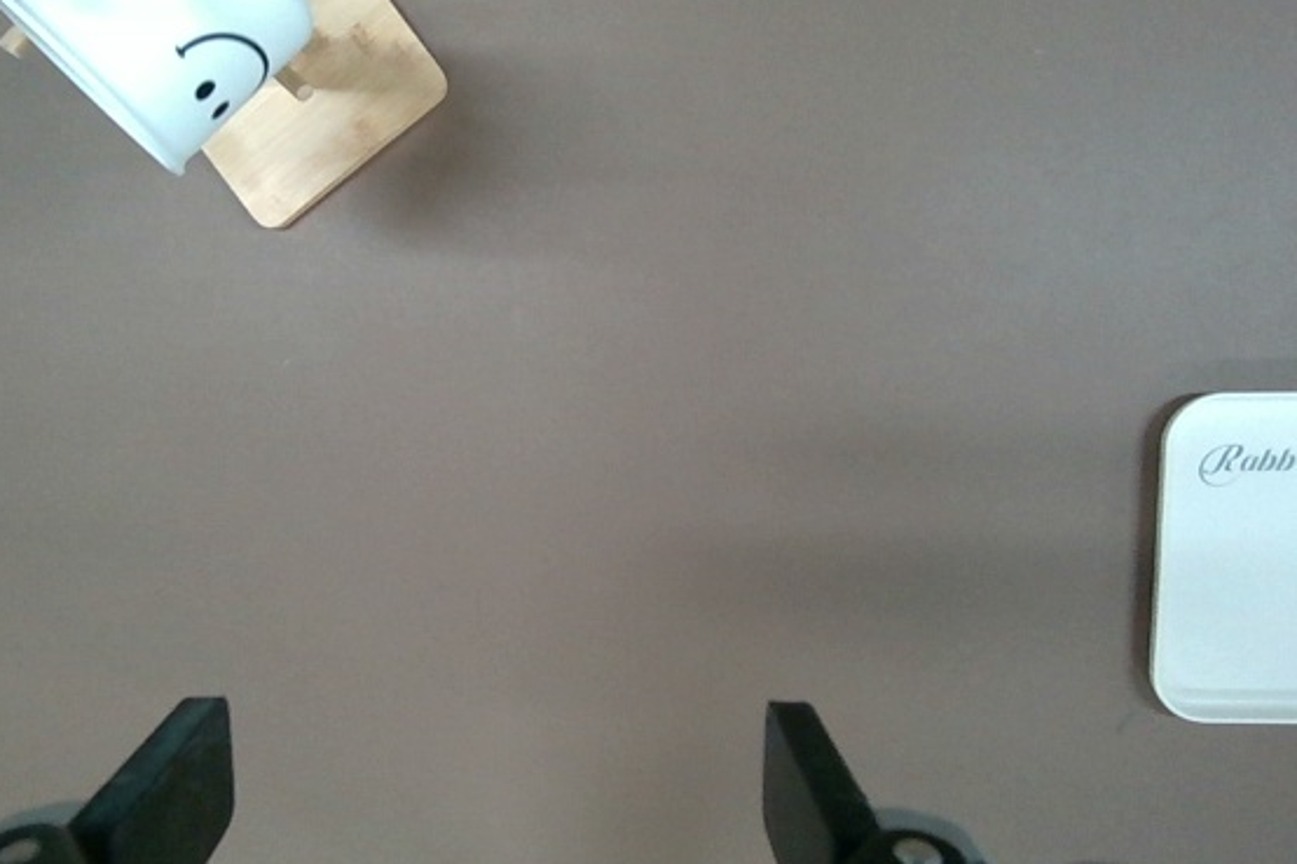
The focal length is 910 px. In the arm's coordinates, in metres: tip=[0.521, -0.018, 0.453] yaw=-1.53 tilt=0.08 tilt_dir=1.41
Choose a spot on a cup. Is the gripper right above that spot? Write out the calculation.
Cup: at (169, 48)
Going straight down, the gripper lands at: (593, 450)
Error right in the image ≈ -0.141 m
Error up in the image ≈ 0.183 m
Image right, in the arm's axes = (cos(yaw), sin(yaw)) = (cos(-1.53), sin(-1.53)) = (0.041, -0.999)
Image up, in the arm's axes = (-sin(yaw), cos(yaw)) = (0.999, 0.041)
Move = error right × image right + error up × image up = -0.141 × (0.041, -0.999) + 0.183 × (0.999, 0.041) = (0.177, 0.148) m
New position = tip + move = (0.521, -0.018) + (0.177, 0.148) = (0.698, 0.130) m
Length of the move = √(0.177² + 0.148²) = 0.231 m
Lined up (within 0.02 m)? 0.231 ≥ 0.02, so no
